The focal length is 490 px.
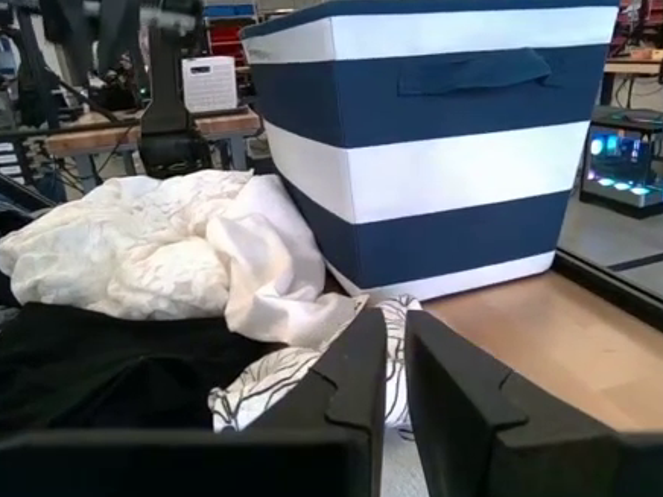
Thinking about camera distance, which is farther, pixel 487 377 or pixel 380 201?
pixel 380 201

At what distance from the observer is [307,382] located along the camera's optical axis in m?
0.071

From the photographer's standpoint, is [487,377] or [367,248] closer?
[487,377]

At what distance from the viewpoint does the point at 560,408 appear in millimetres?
63

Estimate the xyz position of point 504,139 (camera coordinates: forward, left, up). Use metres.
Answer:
(0.436, -0.155, 0.098)

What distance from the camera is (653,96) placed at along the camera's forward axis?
3551mm

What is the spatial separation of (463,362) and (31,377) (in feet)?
1.239

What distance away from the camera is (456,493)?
72mm

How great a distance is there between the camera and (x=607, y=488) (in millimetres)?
37

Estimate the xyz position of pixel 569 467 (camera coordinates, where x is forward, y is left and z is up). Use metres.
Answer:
(0.042, -0.021, -0.019)

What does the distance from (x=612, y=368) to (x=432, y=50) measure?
28.0cm

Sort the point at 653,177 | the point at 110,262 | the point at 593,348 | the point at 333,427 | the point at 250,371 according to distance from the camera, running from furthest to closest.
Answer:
the point at 653,177 → the point at 110,262 → the point at 593,348 → the point at 250,371 → the point at 333,427

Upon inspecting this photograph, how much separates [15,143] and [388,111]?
2170 mm

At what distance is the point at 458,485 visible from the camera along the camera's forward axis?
7.1 cm

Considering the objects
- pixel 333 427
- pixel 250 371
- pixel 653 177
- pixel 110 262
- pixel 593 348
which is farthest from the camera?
pixel 653 177

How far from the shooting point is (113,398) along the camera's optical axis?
0.325 meters

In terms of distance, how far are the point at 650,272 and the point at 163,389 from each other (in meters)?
2.770

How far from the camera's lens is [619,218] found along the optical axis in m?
3.213

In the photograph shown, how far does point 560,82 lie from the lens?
432mm

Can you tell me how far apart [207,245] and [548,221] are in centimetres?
34.7

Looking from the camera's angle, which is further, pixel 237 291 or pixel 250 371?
pixel 237 291

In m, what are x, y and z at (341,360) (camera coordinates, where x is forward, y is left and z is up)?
(0.078, -0.002, -0.018)

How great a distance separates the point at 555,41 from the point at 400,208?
193 mm
